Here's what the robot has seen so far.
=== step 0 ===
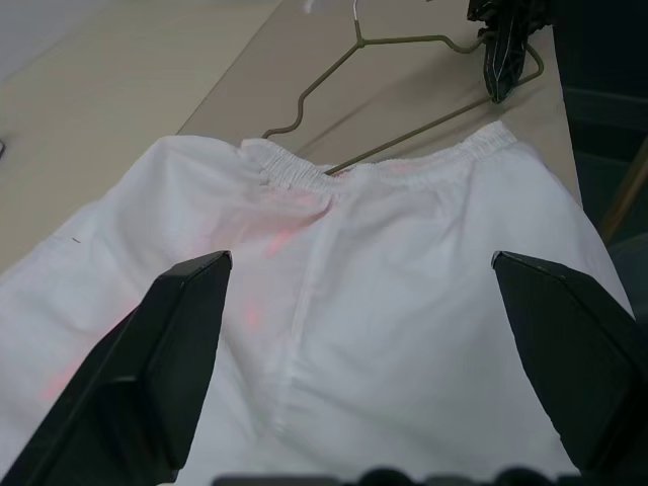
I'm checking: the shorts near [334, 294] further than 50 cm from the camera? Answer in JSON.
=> {"estimate": false}
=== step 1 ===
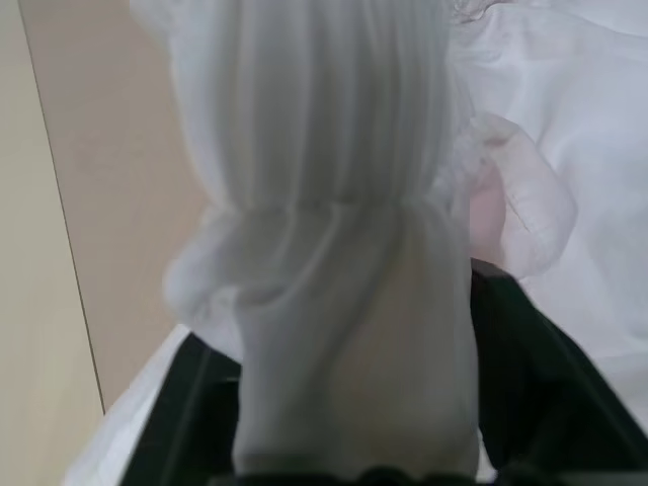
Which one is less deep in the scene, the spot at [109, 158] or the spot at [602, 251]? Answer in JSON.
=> {"estimate": "spot at [602, 251]"}
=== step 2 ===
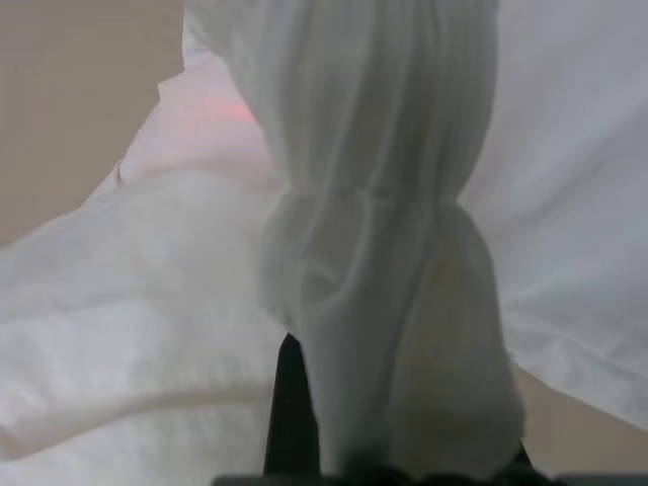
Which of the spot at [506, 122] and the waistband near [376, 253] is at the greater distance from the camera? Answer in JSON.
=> {"estimate": "spot at [506, 122]"}
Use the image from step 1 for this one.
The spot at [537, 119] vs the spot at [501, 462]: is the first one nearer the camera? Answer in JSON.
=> {"estimate": false}
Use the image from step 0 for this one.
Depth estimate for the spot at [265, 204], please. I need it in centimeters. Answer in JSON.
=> {"estimate_cm": 30}
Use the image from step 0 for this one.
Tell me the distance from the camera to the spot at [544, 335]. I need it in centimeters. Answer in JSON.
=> {"estimate_cm": 8}
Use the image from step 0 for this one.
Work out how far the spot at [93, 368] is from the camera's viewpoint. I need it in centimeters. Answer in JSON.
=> {"estimate_cm": 6}
